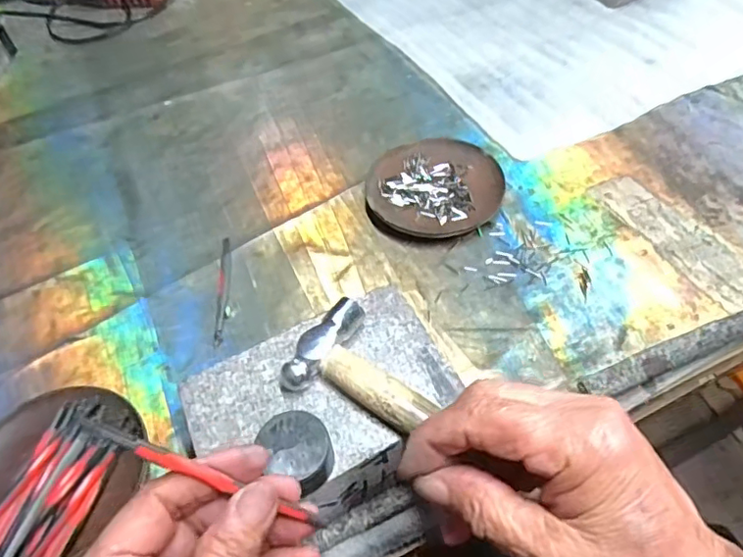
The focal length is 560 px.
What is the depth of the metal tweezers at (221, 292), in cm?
44.2
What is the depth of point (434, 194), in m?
0.479
